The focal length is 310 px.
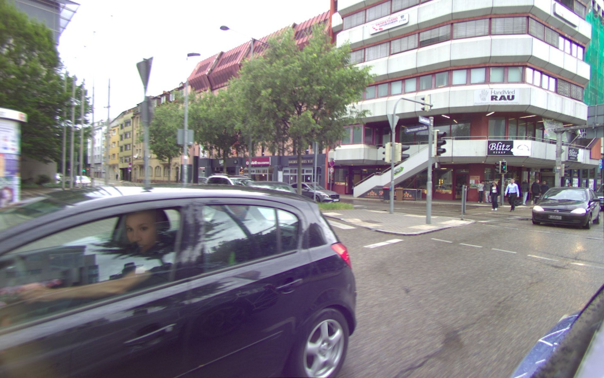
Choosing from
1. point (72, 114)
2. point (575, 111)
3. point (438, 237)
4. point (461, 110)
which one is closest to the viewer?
point (438, 237)

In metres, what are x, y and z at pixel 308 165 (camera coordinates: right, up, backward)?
(1.19, 2.23, -36.33)

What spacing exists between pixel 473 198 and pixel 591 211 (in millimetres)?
15119

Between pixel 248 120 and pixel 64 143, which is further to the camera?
pixel 64 143

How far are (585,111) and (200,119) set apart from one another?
31.4m

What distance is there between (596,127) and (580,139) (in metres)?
10.5

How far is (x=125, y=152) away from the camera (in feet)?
233

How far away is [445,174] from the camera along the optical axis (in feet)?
112

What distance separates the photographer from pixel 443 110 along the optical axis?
961 inches

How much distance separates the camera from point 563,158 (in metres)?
24.9

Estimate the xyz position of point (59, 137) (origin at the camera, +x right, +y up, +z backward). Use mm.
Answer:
(-18083, 3514, -23656)

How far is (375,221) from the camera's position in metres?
11.2

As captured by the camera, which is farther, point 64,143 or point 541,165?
point 541,165

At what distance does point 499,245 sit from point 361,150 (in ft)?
71.8

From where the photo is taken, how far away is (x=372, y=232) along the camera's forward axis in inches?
359

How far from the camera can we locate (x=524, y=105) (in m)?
22.7

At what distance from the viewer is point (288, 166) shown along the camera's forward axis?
3857 cm

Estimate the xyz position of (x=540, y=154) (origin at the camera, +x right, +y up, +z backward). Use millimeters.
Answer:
(17942, 2217, -23130)

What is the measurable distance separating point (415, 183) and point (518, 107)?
373 inches

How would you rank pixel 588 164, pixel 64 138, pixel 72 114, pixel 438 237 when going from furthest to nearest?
pixel 588 164 → pixel 64 138 → pixel 72 114 → pixel 438 237

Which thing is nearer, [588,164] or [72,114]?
[72,114]

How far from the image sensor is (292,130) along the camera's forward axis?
14868mm

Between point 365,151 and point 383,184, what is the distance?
3343 mm
